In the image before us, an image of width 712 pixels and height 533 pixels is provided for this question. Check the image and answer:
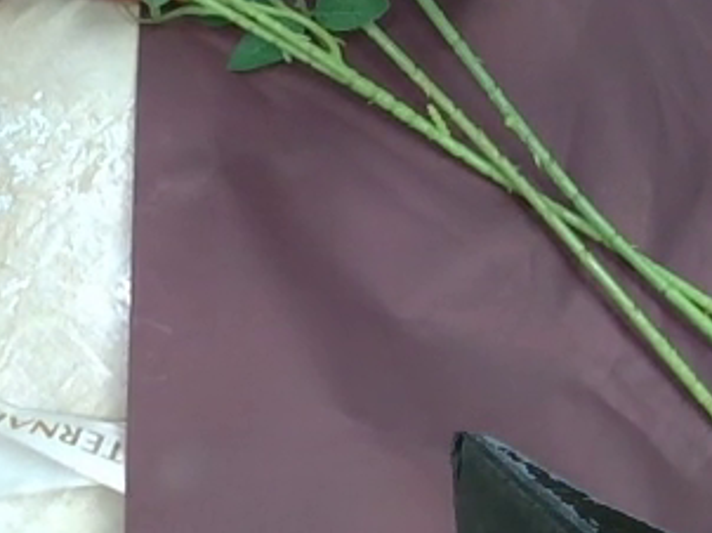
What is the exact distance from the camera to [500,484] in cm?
12.7

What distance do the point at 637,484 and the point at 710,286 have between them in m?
0.087

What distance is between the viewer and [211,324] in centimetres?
34.7

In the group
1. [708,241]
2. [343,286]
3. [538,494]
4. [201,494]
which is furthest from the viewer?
[708,241]

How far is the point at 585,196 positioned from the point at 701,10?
9.7cm

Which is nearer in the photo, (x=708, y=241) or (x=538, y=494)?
(x=538, y=494)

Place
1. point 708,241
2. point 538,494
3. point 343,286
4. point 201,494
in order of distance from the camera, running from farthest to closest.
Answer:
point 708,241 → point 343,286 → point 201,494 → point 538,494

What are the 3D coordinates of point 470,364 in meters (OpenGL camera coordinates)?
(0.044, -0.039, -0.369)

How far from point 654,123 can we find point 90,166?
0.231 meters

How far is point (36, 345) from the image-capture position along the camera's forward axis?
336 mm

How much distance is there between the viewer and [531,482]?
0.120 metres

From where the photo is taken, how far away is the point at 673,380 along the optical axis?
387 mm

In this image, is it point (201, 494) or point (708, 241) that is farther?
point (708, 241)

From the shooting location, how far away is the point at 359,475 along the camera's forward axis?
352mm

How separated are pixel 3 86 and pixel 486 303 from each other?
0.209m

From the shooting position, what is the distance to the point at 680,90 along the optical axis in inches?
15.90

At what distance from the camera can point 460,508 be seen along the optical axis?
145mm

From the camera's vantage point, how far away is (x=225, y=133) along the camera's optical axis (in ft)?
1.187

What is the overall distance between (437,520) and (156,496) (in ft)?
0.355

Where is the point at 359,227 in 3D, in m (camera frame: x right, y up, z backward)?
(0.000, 0.015, -0.368)

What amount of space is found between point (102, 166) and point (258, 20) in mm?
82

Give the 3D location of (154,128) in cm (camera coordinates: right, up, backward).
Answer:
(-7.9, 5.4, -35.5)

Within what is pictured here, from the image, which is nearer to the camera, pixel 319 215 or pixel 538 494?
pixel 538 494
